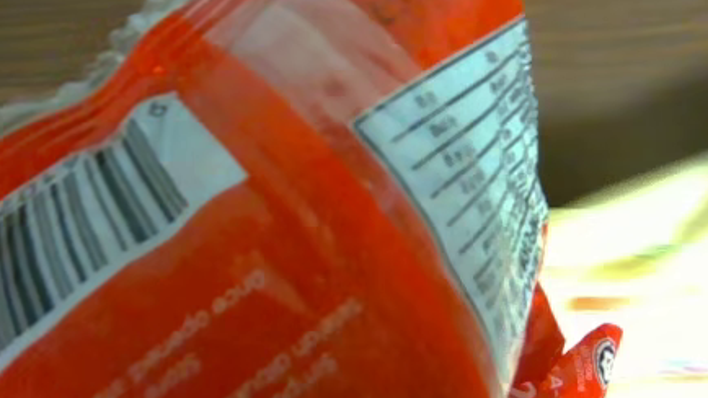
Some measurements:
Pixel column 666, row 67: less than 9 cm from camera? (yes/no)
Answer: No
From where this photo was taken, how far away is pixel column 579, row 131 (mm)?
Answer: 210 mm
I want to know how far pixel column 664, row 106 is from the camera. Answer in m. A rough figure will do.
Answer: 0.21 m
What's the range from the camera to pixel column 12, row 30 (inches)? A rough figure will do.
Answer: 8 in
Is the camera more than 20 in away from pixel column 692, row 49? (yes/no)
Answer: No
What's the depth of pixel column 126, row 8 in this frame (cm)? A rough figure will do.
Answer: 20 cm
